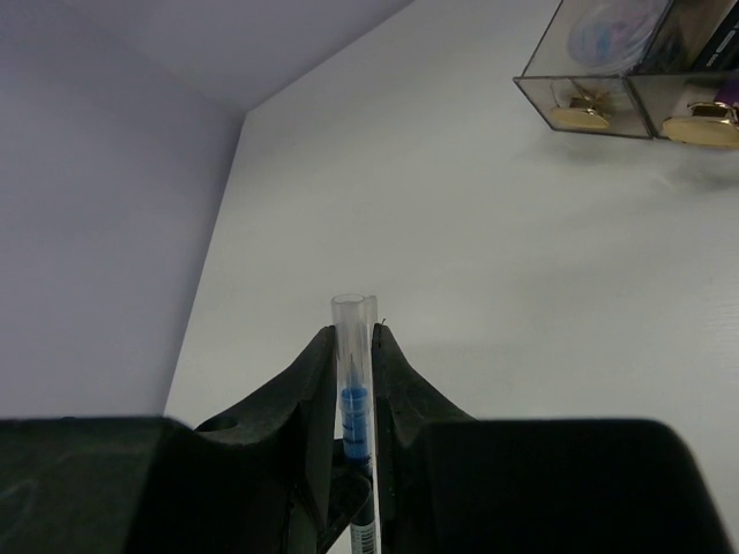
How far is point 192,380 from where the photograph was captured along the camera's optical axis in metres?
0.635

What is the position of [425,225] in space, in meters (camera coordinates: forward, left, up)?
(0.421, -0.049, 0.050)

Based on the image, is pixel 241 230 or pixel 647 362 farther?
pixel 241 230

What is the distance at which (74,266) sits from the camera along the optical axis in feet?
2.033

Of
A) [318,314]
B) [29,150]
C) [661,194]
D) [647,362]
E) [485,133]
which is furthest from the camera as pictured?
[29,150]

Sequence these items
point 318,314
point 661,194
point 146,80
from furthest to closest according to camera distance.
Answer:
point 146,80
point 318,314
point 661,194

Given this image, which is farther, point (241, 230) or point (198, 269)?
point (198, 269)

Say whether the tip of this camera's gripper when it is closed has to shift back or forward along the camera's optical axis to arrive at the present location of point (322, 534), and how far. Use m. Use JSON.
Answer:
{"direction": "back", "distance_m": 0.049}

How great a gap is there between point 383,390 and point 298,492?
0.092ft

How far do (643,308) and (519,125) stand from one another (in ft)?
0.627

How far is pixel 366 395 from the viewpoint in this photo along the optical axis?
0.155m

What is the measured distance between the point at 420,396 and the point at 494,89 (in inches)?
15.69

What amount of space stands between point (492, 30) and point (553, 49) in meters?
0.170

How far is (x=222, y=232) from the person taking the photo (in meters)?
0.737

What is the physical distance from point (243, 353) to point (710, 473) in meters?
0.474

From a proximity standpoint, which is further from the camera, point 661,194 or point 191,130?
point 191,130

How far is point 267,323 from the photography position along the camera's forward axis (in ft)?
1.801

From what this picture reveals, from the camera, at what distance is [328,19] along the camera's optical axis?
2.064ft

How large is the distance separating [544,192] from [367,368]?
0.251m

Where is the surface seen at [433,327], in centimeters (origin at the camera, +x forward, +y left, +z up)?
(37.4, -5.1, -3.8)

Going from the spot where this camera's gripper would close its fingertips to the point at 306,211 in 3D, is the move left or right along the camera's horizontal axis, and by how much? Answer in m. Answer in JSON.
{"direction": "left", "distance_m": 0.077}

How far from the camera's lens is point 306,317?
0.498m

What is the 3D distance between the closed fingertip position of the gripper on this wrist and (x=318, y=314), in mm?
341

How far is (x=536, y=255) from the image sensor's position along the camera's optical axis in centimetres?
33.1

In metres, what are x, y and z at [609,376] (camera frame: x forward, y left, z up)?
(0.269, -0.141, -0.058)

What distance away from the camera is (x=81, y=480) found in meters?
0.031

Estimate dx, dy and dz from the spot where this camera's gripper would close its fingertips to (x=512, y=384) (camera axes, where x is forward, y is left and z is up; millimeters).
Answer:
(161, -101, -52)
